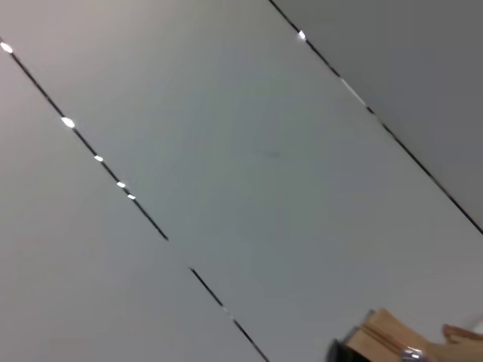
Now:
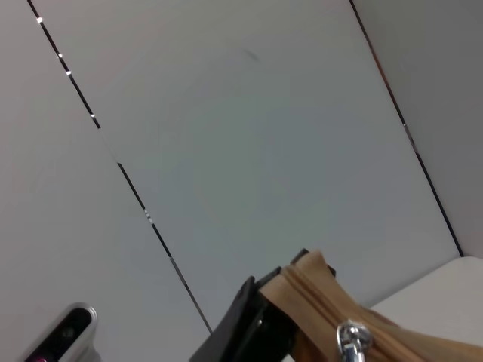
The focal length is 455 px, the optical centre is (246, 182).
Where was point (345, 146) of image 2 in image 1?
[385, 208]
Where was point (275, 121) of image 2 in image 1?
[316, 202]
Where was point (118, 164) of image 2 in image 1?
[194, 272]
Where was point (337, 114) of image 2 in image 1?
[370, 182]
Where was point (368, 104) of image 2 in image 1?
[395, 166]
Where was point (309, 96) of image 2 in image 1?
[340, 174]
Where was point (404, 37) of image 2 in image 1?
[408, 105]
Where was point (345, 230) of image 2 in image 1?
[409, 284]
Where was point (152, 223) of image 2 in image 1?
[233, 318]
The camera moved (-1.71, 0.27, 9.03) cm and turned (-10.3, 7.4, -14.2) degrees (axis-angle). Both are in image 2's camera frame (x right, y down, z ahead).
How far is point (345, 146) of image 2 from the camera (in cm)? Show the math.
In image 1: (385, 208)
Lens distortion: small
Corrected for the turn = (385, 208) rotated by (10.3, -7.4, 14.2) degrees = (323, 152)
Disparity in x = 323 - 345 = -22 px
Pixels from centre = 323 - 246 = 77 px
Depth = (focal length * move right - pixels from centre * move ahead) / disparity = (455 * (-1.71) - 77 * 9.03) / (-22) = (-778.05 - 695.31) / (-22) = -1473.36 / (-22) = 67.0 cm
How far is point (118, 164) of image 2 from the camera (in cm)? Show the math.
In image 1: (194, 272)
Lens distortion: small
Corrected for the turn = (194, 272) rotated by (10.3, -7.4, 14.2) degrees = (124, 168)
Disparity in x = 124 - 118 = 6 px, too small to triangulate
Depth: about 60.5 cm
